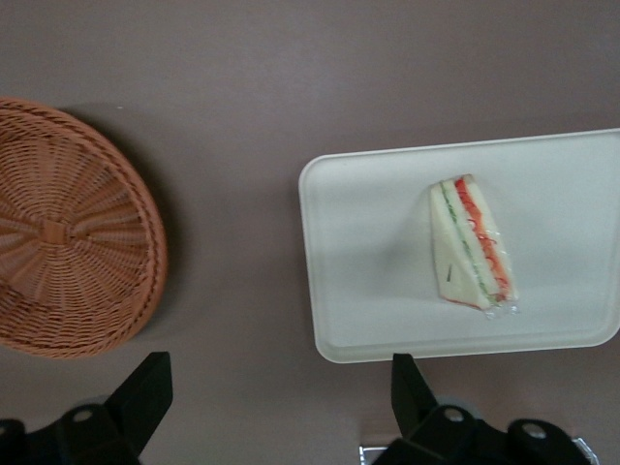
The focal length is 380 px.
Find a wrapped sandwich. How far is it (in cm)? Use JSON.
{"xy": [472, 241], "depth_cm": 37.2}
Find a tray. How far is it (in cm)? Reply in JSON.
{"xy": [359, 262], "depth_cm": 45.2}
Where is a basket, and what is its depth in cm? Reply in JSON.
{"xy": [69, 252], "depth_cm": 45.0}
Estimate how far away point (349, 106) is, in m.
0.40
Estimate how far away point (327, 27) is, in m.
0.38
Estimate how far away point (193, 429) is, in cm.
53.9
